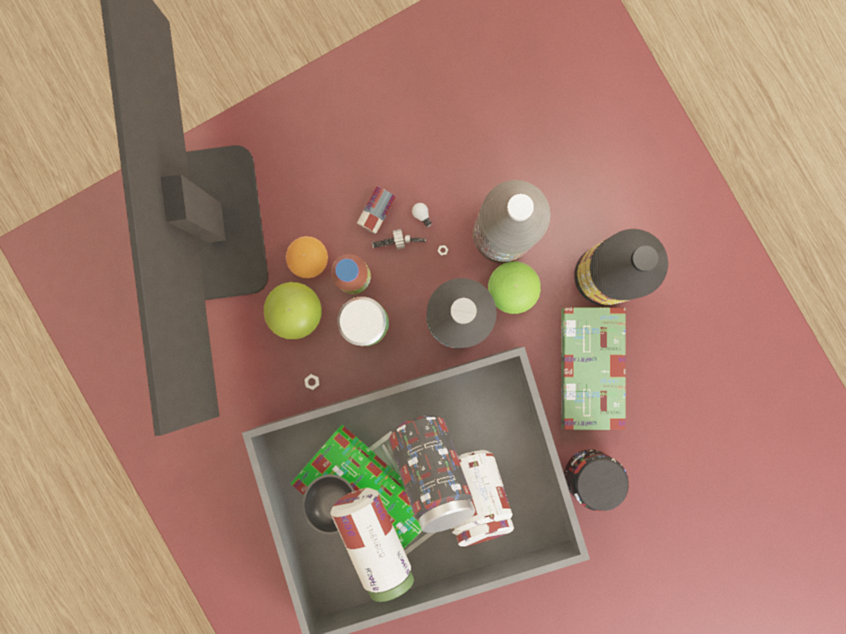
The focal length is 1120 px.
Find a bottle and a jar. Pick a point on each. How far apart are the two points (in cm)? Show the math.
Bottle: at (461, 313), depth ≈ 133.6 cm
Jar: at (373, 544), depth ≈ 147.5 cm
Gap in the image plane ≈ 32.3 cm
Depth gap = 147.5 - 133.6 = 13.9 cm
Distance = √(gap in the image plane² + depth gap²) = √(32.3² + 13.9²) = 35.2 cm
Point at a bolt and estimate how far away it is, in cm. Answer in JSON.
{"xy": [393, 240], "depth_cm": 163.1}
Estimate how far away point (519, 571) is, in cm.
152.6
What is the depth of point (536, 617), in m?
1.634
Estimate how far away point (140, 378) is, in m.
1.645
